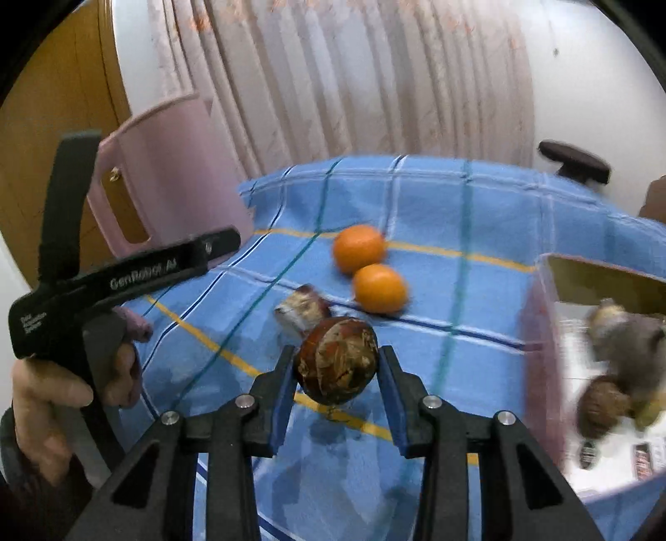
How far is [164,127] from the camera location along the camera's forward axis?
7.22 inches

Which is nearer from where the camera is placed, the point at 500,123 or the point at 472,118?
the point at 472,118

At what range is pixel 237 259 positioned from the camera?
0.288m

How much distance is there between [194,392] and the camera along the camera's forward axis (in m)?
0.157

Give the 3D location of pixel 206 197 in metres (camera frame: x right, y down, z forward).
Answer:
(-0.148, -0.101, 0.253)

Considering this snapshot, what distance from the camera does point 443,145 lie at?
1.070 m

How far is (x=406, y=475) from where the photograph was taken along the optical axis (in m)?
0.098

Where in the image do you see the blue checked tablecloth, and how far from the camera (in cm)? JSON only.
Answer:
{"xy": [479, 291], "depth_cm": 17.5}

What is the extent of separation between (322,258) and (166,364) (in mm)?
177

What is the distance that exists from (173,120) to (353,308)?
26.7 centimetres

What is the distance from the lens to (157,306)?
0.820 ft

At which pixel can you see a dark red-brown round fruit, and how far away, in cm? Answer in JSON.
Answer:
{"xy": [336, 360], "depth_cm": 10.1}

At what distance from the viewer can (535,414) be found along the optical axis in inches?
3.48

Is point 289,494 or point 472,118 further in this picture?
point 472,118

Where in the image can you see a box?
[554,333]

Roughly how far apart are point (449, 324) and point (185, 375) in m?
0.202

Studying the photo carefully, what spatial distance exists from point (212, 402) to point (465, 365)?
0.556ft

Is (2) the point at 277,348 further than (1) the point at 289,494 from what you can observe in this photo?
Yes

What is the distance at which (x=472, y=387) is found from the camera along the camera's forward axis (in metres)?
0.126

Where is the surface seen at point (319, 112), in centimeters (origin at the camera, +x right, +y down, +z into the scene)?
(-6.2, -66.5, 81.1)
